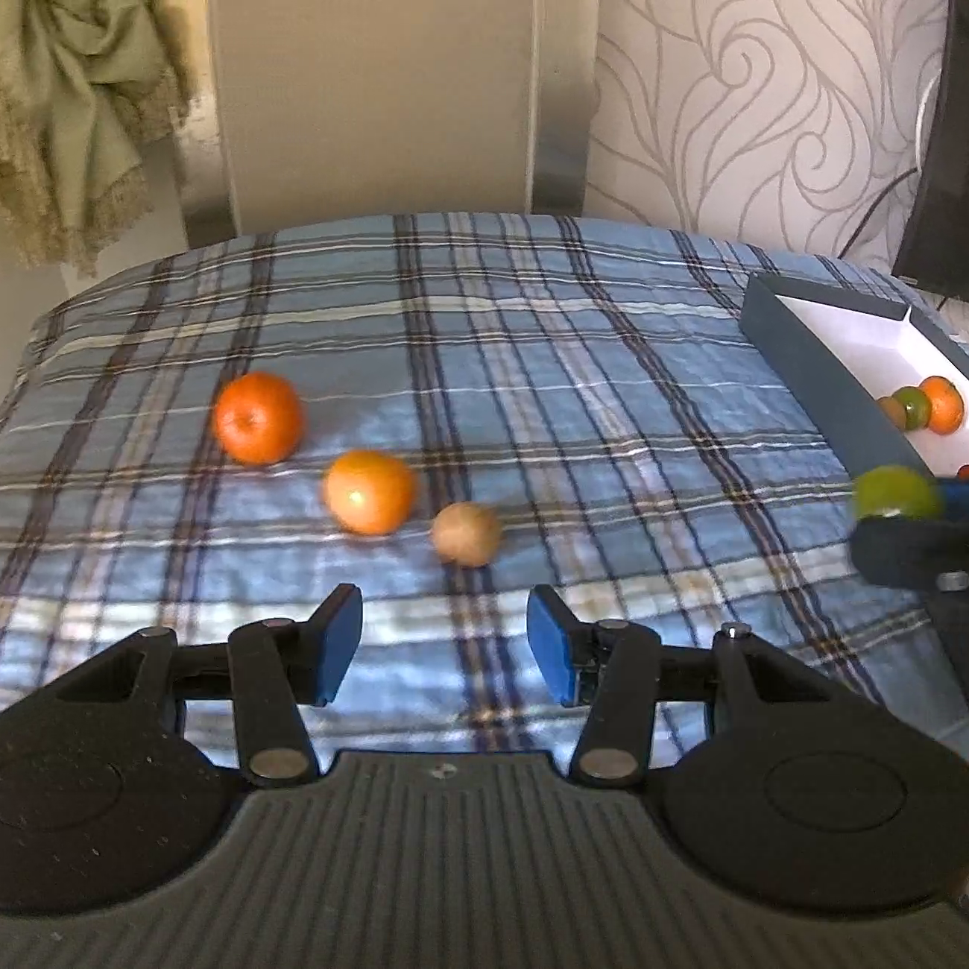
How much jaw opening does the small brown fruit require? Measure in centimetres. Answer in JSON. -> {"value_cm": 2.4}
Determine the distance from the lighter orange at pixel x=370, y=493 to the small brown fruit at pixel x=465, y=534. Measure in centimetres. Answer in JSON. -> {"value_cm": 3.6}
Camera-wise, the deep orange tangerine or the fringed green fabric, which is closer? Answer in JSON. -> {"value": "deep orange tangerine"}
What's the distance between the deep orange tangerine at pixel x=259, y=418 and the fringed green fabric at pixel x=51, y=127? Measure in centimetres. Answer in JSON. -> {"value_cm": 32.1}
